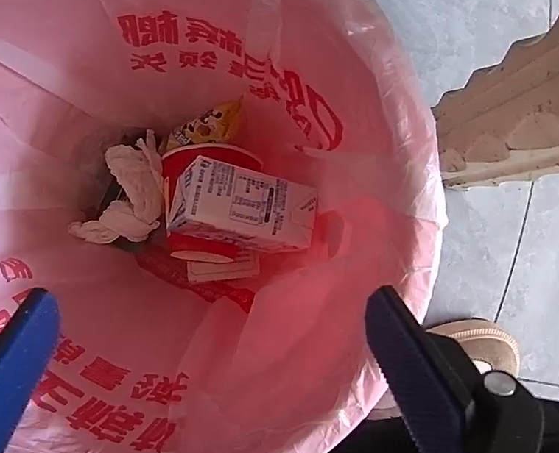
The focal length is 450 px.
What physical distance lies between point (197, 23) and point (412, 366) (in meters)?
0.211

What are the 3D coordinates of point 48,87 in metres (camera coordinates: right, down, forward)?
(-0.142, -0.084, 0.244)

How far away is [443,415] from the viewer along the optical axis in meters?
0.081

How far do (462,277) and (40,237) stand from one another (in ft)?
1.261

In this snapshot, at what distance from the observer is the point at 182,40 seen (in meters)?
0.250

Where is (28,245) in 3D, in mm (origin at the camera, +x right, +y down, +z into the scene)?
(-168, 17, 273)

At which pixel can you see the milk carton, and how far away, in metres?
[243, 213], 0.276 metres

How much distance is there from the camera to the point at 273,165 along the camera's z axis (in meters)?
0.331

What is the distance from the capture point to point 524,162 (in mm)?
254

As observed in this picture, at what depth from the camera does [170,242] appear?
0.347 metres

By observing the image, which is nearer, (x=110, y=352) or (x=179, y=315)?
(x=110, y=352)

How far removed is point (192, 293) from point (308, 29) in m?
0.257

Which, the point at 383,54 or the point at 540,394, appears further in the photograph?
the point at 540,394

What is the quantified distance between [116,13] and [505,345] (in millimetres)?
419

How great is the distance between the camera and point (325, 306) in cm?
22.3

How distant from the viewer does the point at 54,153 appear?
0.303 m

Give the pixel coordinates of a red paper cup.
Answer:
(187,159)

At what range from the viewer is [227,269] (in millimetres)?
374

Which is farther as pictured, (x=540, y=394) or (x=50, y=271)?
(x=540, y=394)
